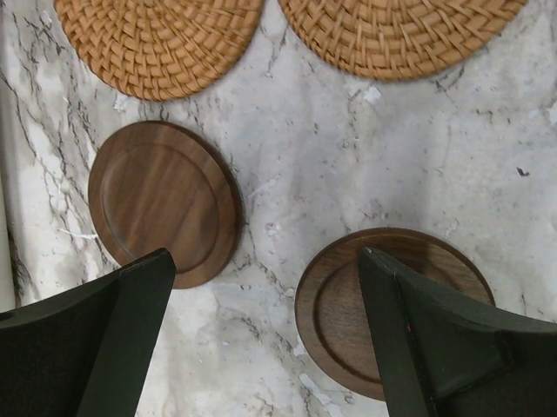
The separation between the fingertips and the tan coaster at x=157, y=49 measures 11 centimetres.
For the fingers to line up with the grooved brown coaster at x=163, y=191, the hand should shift 5 centimetres to the left.
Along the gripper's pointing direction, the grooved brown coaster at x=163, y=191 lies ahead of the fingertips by 4 centimetres.
